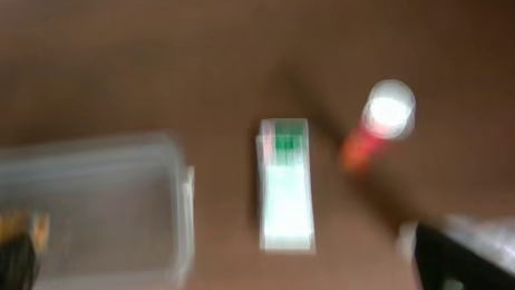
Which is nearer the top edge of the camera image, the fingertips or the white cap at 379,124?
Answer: the white cap at 379,124
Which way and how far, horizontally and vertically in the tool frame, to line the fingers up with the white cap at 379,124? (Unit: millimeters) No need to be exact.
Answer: right: 132 millimeters and down: 55 millimeters
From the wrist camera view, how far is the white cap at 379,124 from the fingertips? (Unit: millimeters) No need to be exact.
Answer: 234 millimeters
